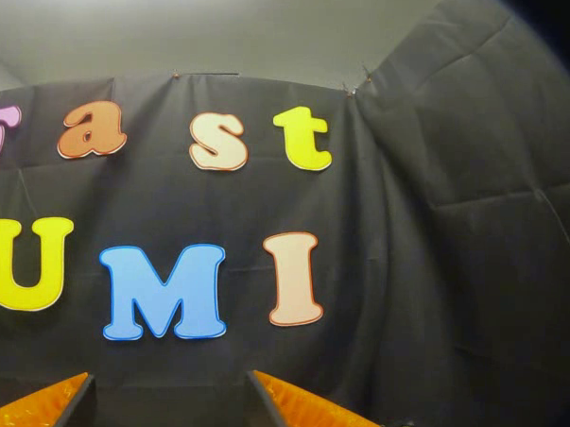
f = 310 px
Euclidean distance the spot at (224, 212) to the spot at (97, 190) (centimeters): 37
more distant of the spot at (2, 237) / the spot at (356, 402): spot at (356, 402)
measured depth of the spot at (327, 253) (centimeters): 93
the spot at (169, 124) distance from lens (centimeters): 89
